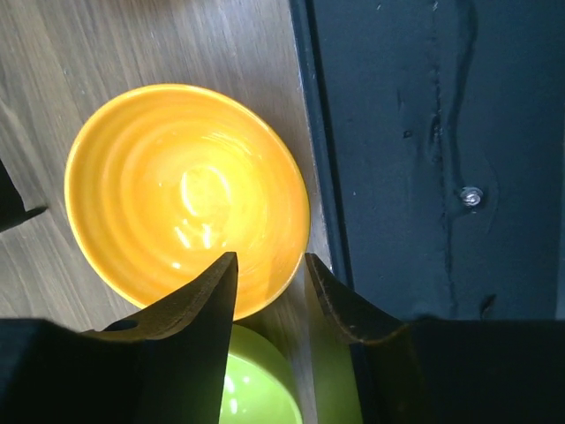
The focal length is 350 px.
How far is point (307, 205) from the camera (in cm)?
16.4
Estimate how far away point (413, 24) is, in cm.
17.6
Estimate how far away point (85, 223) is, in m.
0.184
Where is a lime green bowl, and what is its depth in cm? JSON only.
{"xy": [259, 395], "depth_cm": 24.1}
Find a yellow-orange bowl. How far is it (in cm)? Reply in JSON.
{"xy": [179, 178], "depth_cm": 20.0}
